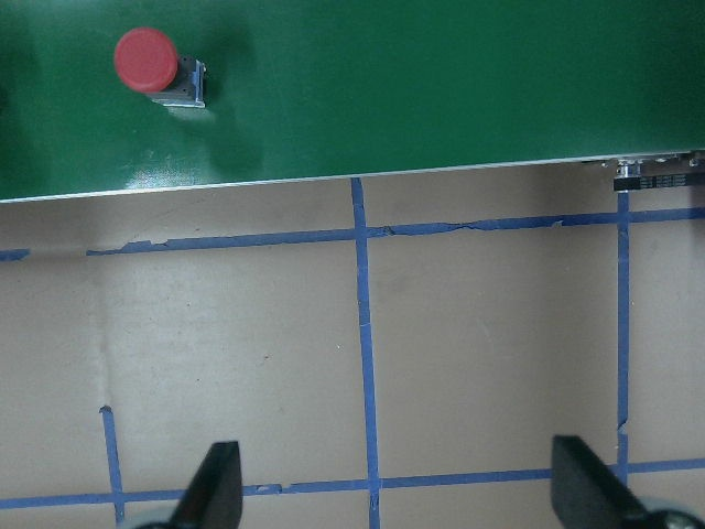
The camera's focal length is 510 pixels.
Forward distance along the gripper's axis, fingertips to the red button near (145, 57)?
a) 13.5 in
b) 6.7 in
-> b
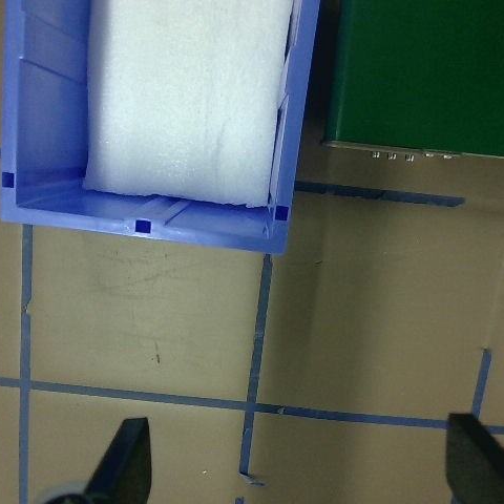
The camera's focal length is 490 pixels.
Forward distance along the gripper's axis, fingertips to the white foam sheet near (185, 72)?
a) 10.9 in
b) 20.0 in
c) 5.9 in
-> a
